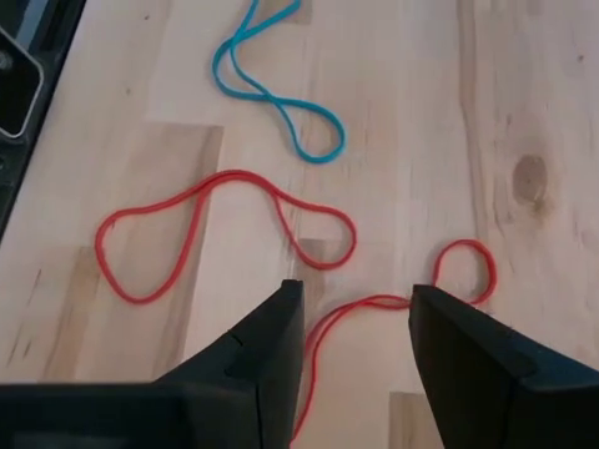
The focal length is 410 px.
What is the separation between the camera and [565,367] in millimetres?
59

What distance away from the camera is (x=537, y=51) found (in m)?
0.213

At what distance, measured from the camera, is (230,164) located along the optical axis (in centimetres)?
20.2

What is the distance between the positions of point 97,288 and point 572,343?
8.17 inches

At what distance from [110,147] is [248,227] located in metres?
0.084

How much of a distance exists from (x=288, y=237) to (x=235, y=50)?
0.112 m

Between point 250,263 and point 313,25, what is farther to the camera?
point 313,25

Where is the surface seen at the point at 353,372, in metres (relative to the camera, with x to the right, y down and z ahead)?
(0.023, 0.061, 0.166)

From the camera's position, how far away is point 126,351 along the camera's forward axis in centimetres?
17.5

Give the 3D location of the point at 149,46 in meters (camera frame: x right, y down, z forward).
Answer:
(-0.083, -0.098, 0.228)

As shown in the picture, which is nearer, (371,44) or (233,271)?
(233,271)

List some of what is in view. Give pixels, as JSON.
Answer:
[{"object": "red band", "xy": [317, 338]}]

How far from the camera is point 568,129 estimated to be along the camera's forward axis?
0.196m

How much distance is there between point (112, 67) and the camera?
0.224 m

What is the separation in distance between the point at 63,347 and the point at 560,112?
261 millimetres

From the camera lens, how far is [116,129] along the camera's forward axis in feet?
0.694

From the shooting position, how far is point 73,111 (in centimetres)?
21.6
